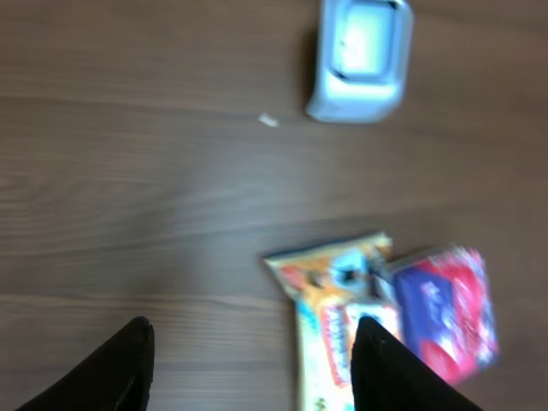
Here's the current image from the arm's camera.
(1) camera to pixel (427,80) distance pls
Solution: 50.0 cm.
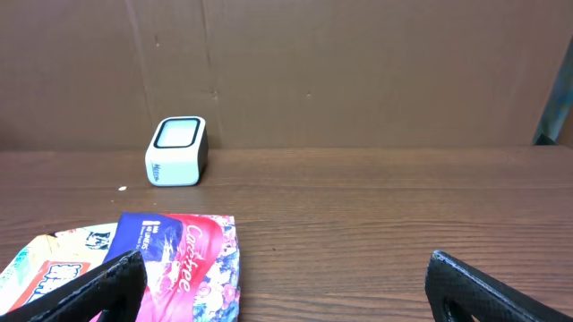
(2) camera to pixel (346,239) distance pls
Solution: 37.4 cm.
